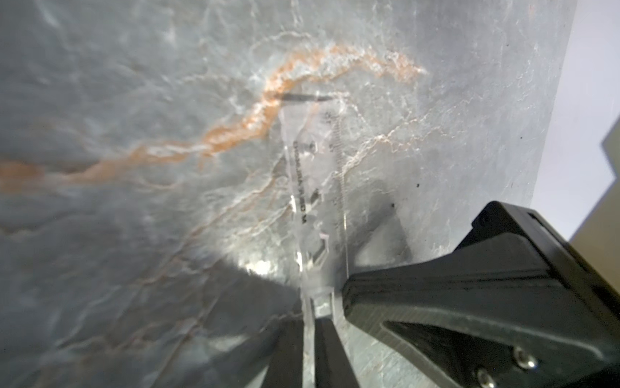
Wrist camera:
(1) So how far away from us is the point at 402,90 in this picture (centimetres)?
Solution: 11.9 centimetres
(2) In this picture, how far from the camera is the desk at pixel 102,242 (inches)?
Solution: 2.1 inches
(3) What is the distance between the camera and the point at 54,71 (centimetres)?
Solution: 4.3 centimetres
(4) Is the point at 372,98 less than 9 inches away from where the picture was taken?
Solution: Yes
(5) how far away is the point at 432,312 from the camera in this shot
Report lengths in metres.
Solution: 0.086 metres
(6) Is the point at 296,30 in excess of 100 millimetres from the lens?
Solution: No
